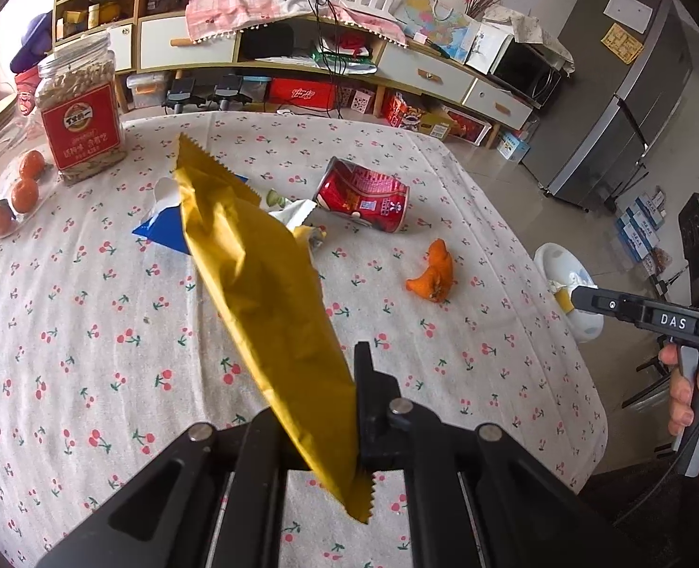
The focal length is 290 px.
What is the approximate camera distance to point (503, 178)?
1.284 metres

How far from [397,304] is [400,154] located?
24.5 centimetres

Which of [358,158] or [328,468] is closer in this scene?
[328,468]

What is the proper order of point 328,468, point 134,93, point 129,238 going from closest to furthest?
1. point 328,468
2. point 129,238
3. point 134,93

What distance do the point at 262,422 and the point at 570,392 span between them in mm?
336

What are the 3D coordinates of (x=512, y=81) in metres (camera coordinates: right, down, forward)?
(0.802, -0.980, 0.995)

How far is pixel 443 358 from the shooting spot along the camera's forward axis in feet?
0.737

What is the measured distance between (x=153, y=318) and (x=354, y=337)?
14.7 centimetres

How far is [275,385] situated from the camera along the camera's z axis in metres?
0.063

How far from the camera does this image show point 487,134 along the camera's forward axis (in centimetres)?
139.2

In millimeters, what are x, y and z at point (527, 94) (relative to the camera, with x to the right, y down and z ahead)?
(938, -980, 1066)

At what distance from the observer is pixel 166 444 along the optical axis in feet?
0.422

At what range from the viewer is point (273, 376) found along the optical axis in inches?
2.50

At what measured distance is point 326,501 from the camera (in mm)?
143

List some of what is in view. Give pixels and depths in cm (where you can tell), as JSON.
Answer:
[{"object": "yellow snack bag", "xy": [257, 282], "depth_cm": 6.8}, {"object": "grey fridge", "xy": [626, 103]}, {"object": "red label", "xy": [81, 122]}]

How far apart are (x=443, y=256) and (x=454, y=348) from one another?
0.086 metres

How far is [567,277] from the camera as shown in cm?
45.3

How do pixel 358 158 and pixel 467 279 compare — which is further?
pixel 358 158
